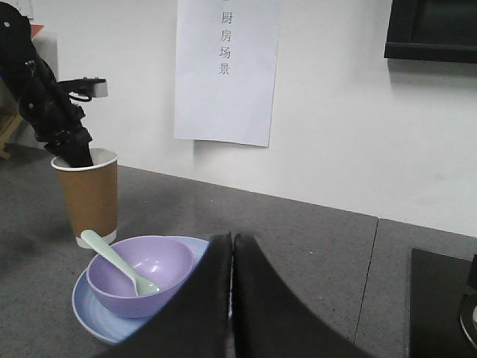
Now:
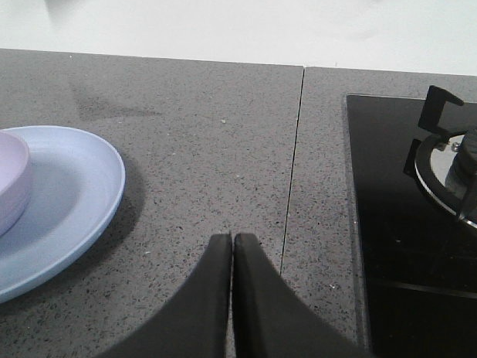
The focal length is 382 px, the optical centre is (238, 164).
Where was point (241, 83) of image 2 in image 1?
[326, 224]
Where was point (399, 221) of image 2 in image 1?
[441, 354]
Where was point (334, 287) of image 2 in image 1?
out of view
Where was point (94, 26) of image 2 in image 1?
[221, 166]
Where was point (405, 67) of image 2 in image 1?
[466, 231]
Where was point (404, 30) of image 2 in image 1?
[463, 203]
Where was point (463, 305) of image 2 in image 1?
out of view
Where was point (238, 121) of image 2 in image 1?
[322, 254]
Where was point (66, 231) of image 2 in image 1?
hidden
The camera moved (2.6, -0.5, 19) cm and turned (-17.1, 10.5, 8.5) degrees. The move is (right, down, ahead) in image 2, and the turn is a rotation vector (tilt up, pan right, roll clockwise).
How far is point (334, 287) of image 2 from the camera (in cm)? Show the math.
Match in image 1: out of view, so can't triangulate
Depth: about 28.4 cm
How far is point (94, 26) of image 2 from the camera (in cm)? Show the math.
Match in image 1: (221, 166)
Lens distortion: small
Without the rotation = (221, 166) rotated by (17.1, -10.5, -8.5) degrees = (138, 56)
Shift in x = 138 - 94 = 44 px
Pixels from centre = 138 - 238 = -100 px
Depth = (focal length * move right - pixels from centre * move ahead) / shift = (382 * 2.6 - (-100) * 19) / 44 = (993.2 - (-1900)) / 44 = 2893.2 / 44 = 65.8 cm
